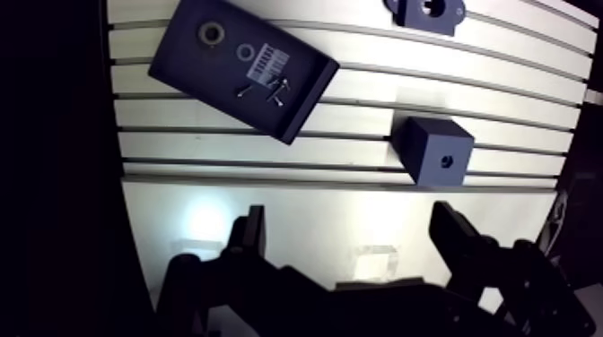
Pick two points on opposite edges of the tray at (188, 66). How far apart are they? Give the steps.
Actual span ≈ 12.8 cm
Edge pixels: (220, 111), (266, 21)
Span in the image = sqrt((266 - 220)^2 + (111 - 21)^2) = 101 px
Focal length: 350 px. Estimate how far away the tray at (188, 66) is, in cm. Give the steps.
Depth = focal length * actual span / span in the image = 350 * 12.8 / 101 = 44.4 cm
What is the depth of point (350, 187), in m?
0.52
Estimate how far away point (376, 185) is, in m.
0.52
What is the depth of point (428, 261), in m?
0.59
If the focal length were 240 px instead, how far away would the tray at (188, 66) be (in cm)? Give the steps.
Depth = focal length * actual span / span in the image = 240 * 12.8 / 101 = 30.4 cm
